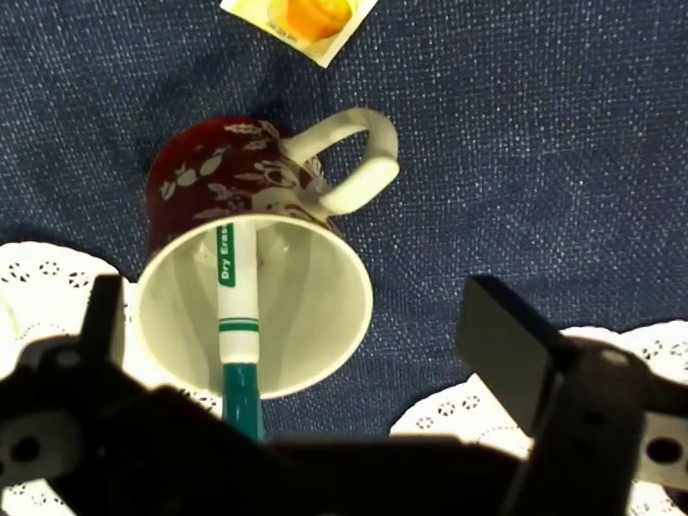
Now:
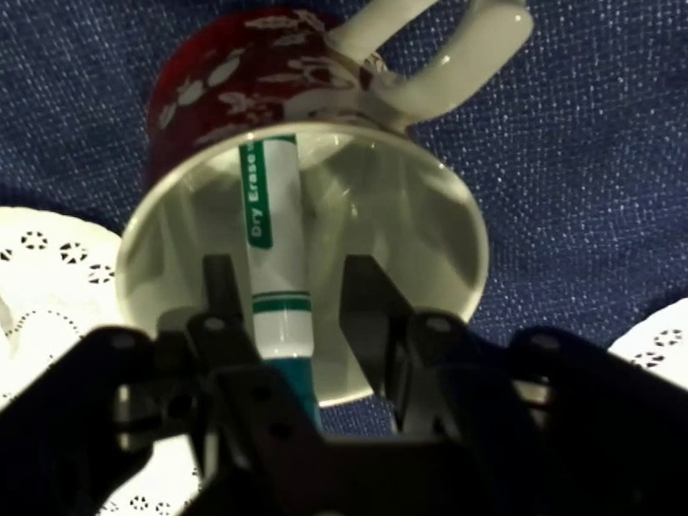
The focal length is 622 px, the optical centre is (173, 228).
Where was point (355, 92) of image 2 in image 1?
[297, 190]
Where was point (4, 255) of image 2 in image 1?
[23, 278]
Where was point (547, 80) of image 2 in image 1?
[428, 180]
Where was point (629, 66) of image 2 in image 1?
[482, 176]
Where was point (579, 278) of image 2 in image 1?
[452, 320]
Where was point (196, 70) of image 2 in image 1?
[190, 159]
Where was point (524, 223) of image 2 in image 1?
[413, 278]
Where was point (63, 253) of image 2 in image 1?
[71, 279]
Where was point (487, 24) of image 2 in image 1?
[371, 168]
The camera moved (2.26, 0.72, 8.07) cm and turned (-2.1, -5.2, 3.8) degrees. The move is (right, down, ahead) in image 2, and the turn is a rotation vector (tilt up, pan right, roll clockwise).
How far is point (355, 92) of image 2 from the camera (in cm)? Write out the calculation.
In image 1: (297, 190)
Lens distortion: small
With the camera's turn undone = (297, 190) rotated by (2.1, 5.2, -3.8) degrees = (354, 156)
Shift in y = 156 - 92 = 64 px
Pixels from centre = 156 - 228 = -72 px
Depth = (focal length × move down - pixels from centre × move ahead) / shift = (622 × 0.72 - (-72) × 8.07) / 64 = (447.84 - (-581.04)) / 64 = 1028.88 / 64 = 16.1 cm
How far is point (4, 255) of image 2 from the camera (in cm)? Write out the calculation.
In image 1: (23, 278)
Lens distortion: small
With the camera's turn undone = (23, 278) rotated by (2.1, 5.2, -3.8) degrees = (85, 262)
Shift in x = 85 - 4 = 81 px
Pixels from centre = 85 - 173 = -88 px
Depth = (focal length × move right - pixels from centre × move ahead) / shift = (622 × 2.26 - (-88) × 8.07) / 81 = (1405.72 - (-710.16)) / 81 = 2115.88 / 81 = 26.1 cm
